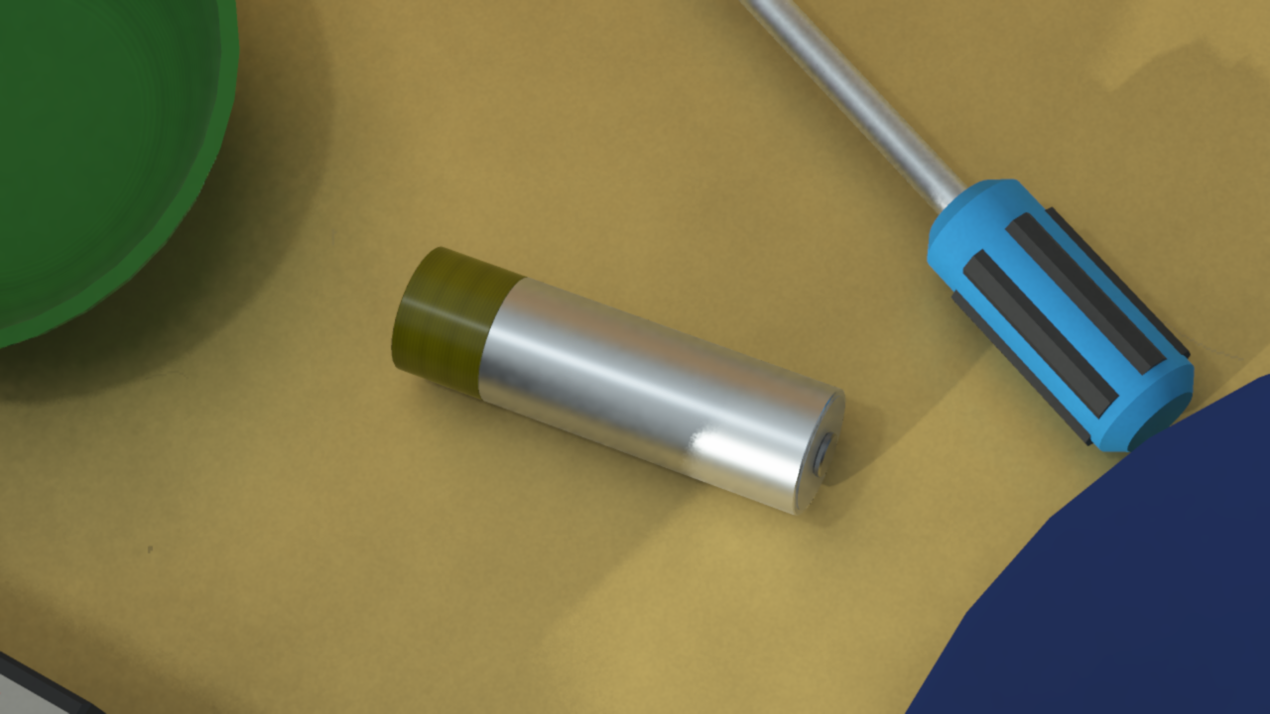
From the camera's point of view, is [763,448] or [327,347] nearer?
[763,448]

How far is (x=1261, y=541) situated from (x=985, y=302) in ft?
0.18

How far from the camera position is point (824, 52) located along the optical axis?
548 millimetres

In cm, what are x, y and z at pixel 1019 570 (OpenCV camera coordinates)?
(5.7, 3.2, 50.5)

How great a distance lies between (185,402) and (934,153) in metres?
0.13

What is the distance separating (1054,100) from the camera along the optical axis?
55.4 cm

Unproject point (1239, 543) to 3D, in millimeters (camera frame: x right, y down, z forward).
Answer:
(90, 28, 510)

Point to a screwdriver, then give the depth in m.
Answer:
(1017,269), 0.525 m

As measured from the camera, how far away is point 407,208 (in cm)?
56.6

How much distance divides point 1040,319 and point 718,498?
0.06 metres

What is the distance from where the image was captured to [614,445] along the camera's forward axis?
535 mm

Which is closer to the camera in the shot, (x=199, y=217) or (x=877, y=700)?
(x=877, y=700)

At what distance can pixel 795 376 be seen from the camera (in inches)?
20.81

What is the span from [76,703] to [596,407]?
0.11 m

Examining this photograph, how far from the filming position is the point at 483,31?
0.57m

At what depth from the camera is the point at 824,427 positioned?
20.69 inches

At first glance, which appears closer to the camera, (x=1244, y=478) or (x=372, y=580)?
(x=1244, y=478)

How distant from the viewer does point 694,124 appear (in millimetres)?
562
